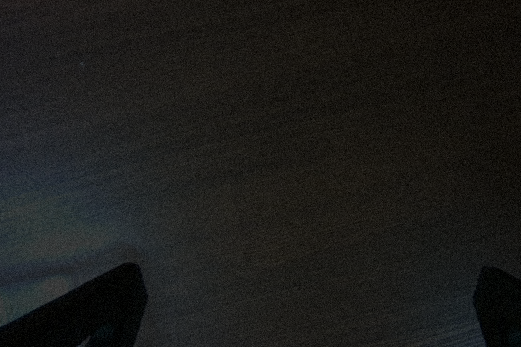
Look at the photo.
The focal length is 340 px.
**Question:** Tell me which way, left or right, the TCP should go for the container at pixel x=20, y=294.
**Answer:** Left.

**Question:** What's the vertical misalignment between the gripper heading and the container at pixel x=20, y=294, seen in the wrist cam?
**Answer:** 211 millimetres down.

